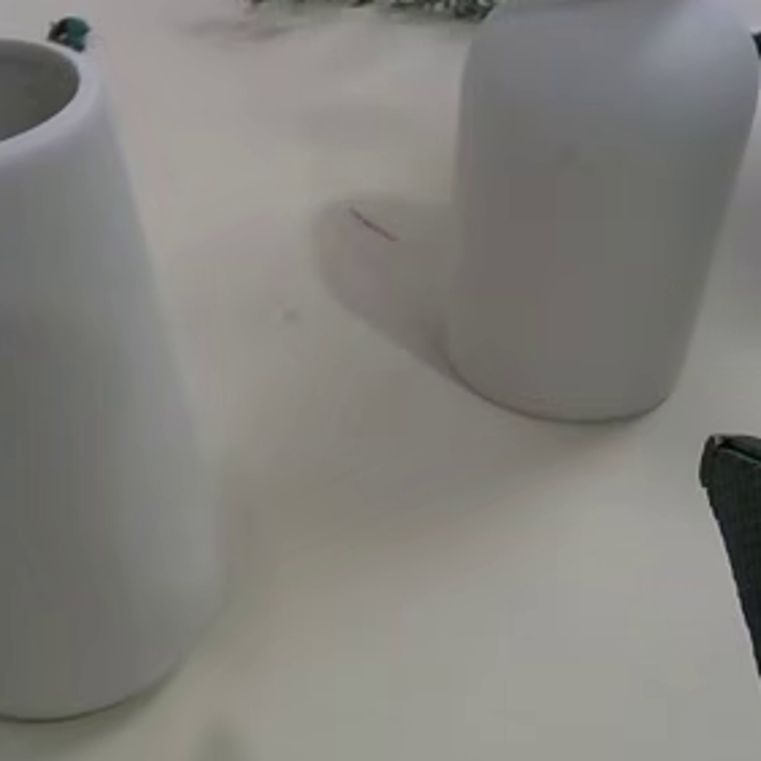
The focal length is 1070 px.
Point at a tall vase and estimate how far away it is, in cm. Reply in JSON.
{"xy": [610, 79], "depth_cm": 24.0}
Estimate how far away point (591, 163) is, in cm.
24.9
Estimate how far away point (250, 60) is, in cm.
49.4
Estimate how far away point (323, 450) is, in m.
0.30
